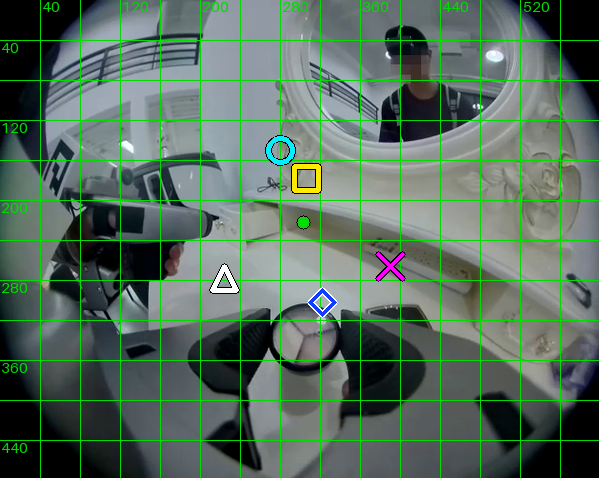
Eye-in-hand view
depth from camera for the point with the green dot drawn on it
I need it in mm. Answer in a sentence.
The point with the green dot drawn on it is at a depth of 378 mm.
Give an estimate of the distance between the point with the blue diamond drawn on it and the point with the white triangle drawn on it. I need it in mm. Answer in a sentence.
The point with the white triangle drawn on it lies at a distance from the point with the blue diamond drawn on it of about 156 mm.
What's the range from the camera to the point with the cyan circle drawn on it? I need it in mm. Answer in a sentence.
As far as I can tell, the point with the cyan circle drawn on it is 392 mm from the camera.
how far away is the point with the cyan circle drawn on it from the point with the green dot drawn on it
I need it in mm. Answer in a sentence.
Measured in 3D, the distance from the point with the green dot drawn on it to the point with the cyan circle drawn on it is 243 mm.
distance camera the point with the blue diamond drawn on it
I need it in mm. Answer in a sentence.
The point with the blue diamond drawn on it is at a depth of 167 mm.
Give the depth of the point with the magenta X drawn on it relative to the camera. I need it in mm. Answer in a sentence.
The distance between the lens and the point with the magenta X drawn on it is 215 mm.
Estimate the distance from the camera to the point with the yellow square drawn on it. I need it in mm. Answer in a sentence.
Along the camera's viewing axis, the point with the yellow square drawn on it is 364 mm out.
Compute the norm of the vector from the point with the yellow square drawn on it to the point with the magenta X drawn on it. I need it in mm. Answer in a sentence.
The straight-line distance between the point with the yellow square drawn on it and the point with the magenta X drawn on it is 294 mm.
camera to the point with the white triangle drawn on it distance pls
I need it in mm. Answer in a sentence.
The point with the white triangle drawn on it lies at roughly 208 mm from the camera.
